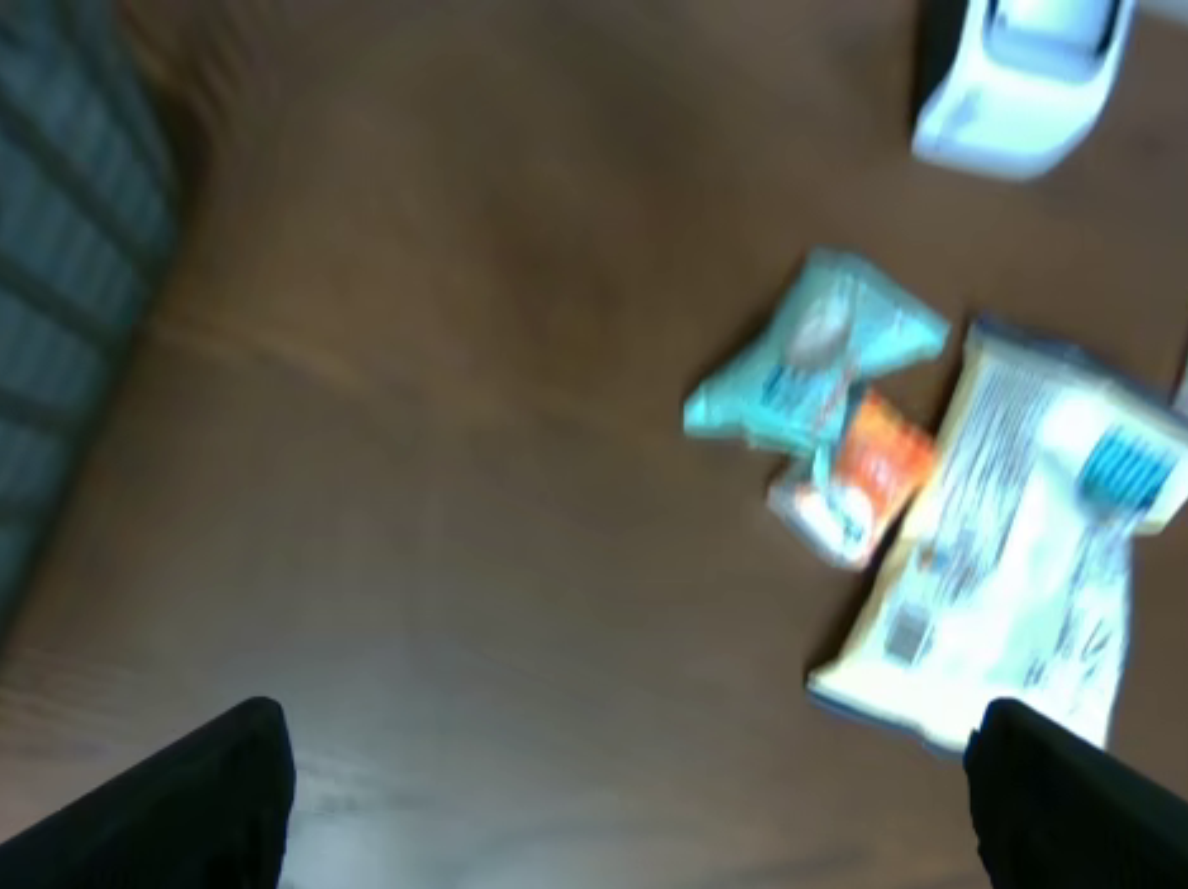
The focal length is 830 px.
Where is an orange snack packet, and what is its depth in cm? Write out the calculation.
Position in the image: (839, 495)
Edge pixels: (807, 539), (910, 424)
Size in pixels = √((910 − 807)² + (539 − 424)²) = 154 px
Actual size ≈ 7.8 cm
Distance from the camera = focal length × actual size ÷ size in pixels = 830 × 7.8 ÷ 154 = 42.0 cm
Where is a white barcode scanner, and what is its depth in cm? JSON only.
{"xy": [1019, 54], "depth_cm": 40.7}
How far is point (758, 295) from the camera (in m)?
0.437
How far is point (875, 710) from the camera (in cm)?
39.0
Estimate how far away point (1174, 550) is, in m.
0.462
